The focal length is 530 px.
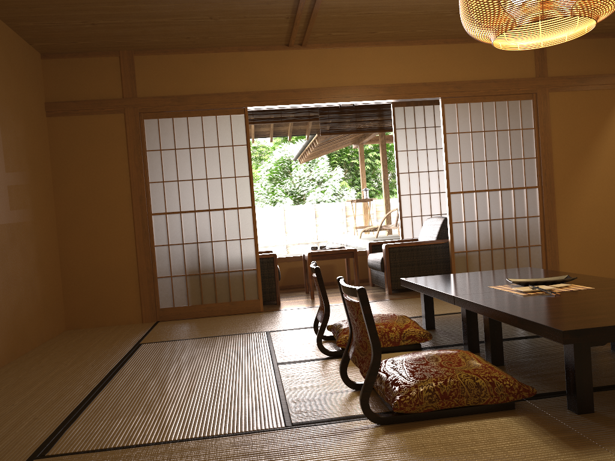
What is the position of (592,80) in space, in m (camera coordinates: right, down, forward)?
(2.88, -1.63, 5.38)

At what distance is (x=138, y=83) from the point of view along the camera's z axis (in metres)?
4.88

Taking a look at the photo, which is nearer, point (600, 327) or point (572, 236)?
point (600, 327)

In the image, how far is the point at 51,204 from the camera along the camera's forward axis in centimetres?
474

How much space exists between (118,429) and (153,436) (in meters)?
0.21

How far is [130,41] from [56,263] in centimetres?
206

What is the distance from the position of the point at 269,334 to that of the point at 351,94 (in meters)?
2.48

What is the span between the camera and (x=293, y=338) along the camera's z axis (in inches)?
148

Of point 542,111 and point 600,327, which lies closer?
point 600,327

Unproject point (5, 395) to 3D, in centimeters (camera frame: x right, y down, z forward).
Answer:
(-164, 84, 290)

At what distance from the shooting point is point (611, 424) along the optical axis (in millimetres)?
1923

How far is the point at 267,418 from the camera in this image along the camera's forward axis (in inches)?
88.7

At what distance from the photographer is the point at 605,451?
1.72m

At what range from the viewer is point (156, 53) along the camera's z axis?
4.88 metres

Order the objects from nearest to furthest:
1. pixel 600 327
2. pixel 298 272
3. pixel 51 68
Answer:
pixel 600 327 < pixel 51 68 < pixel 298 272

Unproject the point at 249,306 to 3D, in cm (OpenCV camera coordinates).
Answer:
(-55, 62, 506)

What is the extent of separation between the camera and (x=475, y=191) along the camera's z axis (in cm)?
530

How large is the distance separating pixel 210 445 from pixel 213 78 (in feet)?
12.4

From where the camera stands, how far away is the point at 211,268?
7872 millimetres

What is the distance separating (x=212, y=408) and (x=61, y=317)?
9.65ft

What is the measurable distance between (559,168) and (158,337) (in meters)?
4.18

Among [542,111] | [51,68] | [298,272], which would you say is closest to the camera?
[51,68]

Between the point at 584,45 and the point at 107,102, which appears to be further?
the point at 584,45
